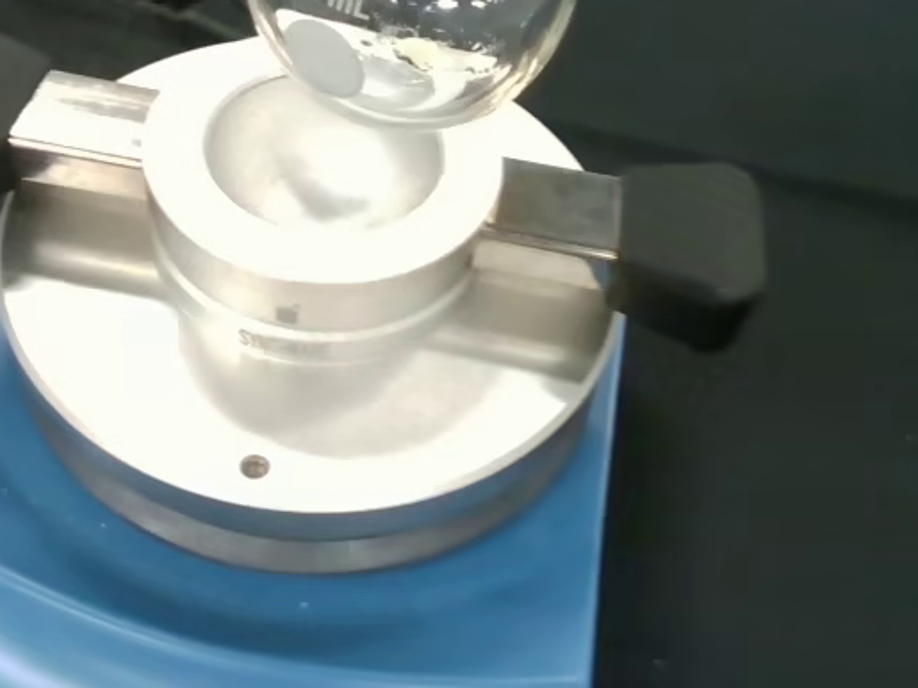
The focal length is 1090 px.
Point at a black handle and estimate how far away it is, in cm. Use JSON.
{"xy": [688, 277], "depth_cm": 22.6}
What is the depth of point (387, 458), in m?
0.220
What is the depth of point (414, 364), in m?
0.235
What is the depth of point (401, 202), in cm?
24.8
